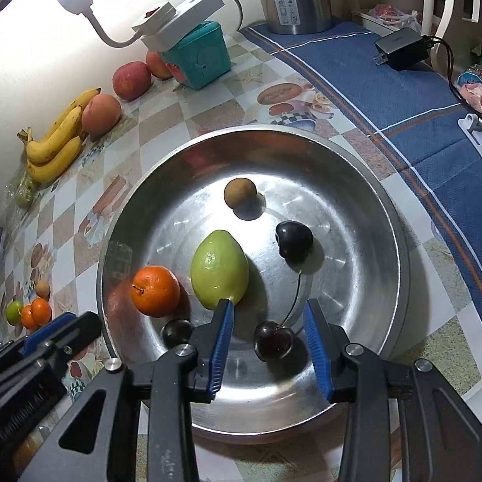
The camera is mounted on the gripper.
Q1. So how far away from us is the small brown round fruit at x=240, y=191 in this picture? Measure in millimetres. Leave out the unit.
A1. 176

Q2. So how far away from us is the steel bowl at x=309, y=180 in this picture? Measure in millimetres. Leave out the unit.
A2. 183

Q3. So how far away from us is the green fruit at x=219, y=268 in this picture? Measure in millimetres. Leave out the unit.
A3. 144

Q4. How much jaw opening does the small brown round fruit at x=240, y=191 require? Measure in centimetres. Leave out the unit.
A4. 2.6

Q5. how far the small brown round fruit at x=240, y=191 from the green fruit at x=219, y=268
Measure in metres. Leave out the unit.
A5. 0.065

